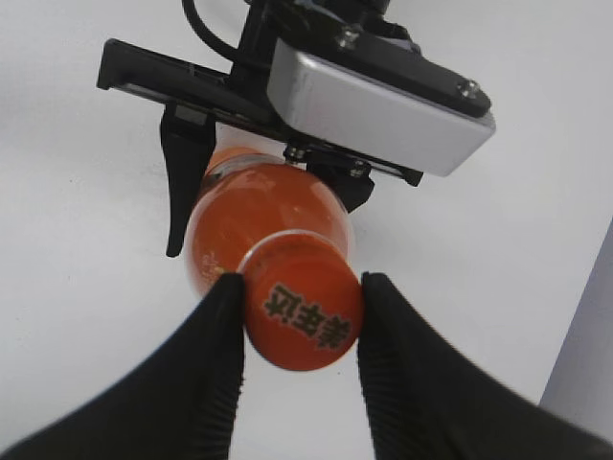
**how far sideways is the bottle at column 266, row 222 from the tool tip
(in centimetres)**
Left 1.0cm

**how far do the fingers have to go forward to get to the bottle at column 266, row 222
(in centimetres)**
Approx. 2.6cm

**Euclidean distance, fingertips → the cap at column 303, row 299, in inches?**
Approx. 0.7in

